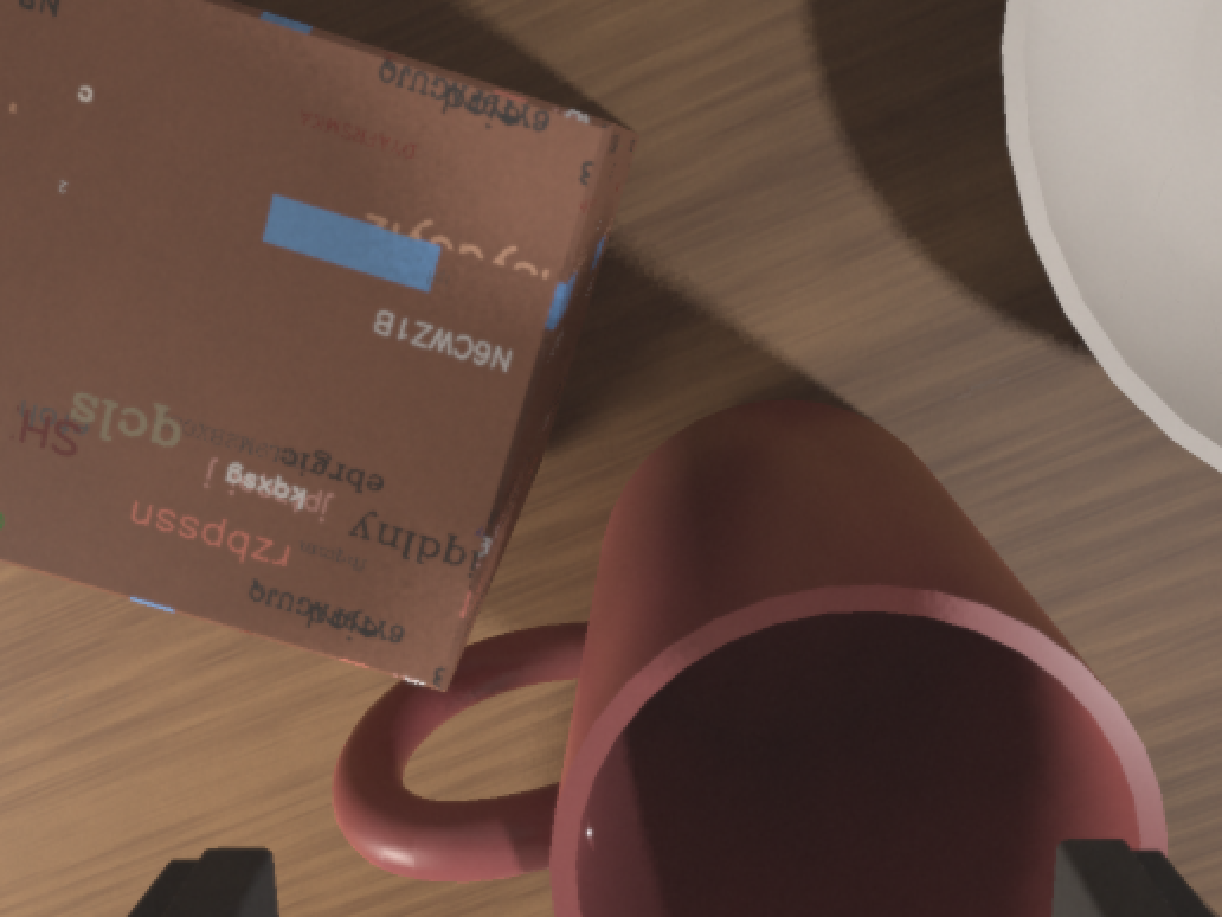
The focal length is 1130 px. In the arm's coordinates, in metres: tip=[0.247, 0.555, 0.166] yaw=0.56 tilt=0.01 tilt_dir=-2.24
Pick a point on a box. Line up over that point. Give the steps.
Box: pixel (176, 285)
Going straight down, the gripper lands at: (668, 550)
Error right in the image ≈ -0.049 m
Error up in the image ≈ 0.060 m
Image right, in the arm's axes = (cos(yaw), sin(yaw)) = (cos(0.56), sin(0.56)) = (0.847, 0.531)
Image up, in the arm's axes = (-sin(yaw), cos(yaw)) = (-0.531, 0.847)
Move = error right × image right + error up × image up = -0.049 × (0.847, 0.531) + 0.060 × (-0.531, 0.847) = (-0.073, 0.025) m
Target = tip + move = (0.247, 0.555) + (-0.073, 0.025) = (0.174, 0.580) m
Length of the move = √((-0.073)² + 0.025²) = 0.077 m
Lined up before the move (within 0.02 m)? 0.077 ≥ 0.02, so no
